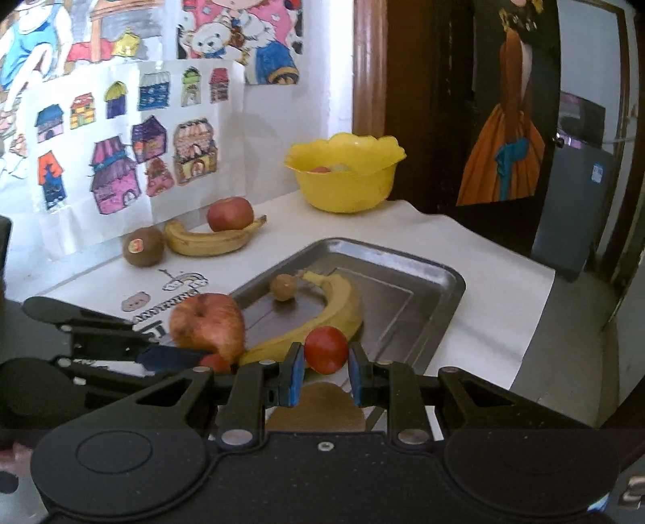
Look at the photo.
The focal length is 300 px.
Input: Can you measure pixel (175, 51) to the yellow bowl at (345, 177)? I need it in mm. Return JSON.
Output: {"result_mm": 347}
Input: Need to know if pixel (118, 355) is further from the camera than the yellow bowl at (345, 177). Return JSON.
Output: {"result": false}
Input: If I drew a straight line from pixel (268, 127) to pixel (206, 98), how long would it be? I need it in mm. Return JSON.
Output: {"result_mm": 144}
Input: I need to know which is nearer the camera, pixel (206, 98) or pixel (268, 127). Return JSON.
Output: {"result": "pixel (206, 98)"}
